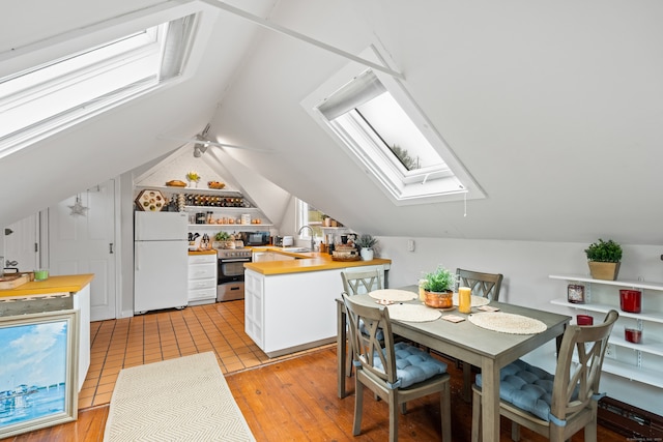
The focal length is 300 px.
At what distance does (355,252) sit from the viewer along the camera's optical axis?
12.1 feet

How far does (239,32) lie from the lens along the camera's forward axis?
170cm

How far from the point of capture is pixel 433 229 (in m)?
3.05

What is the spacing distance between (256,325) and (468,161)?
2483 mm

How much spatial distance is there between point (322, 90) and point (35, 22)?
156 cm

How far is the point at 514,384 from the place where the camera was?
160 cm

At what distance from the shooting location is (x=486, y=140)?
1.75m

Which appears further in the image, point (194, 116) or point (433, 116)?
point (194, 116)

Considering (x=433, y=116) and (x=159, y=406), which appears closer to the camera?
(x=433, y=116)

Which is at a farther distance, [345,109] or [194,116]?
[194,116]

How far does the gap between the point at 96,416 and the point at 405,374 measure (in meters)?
2.10

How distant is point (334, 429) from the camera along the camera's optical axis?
1.96 meters

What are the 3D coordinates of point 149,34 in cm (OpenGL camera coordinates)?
(-94, 96, -156)

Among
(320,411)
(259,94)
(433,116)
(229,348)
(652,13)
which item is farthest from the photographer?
(229,348)

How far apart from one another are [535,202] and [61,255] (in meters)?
5.11

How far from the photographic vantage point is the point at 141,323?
4.00 m

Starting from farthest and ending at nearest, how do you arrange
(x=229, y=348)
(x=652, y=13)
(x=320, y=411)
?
(x=229, y=348)
(x=320, y=411)
(x=652, y=13)

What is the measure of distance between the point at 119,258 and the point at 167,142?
1.93 m

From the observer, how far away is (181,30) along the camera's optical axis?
4.57 ft

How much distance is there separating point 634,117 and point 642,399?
1880 mm

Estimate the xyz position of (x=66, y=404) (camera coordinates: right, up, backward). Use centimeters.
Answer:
(-177, -122, -203)

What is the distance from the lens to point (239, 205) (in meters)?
6.19

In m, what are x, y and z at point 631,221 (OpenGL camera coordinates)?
(1.78, 0.00, -1.80)
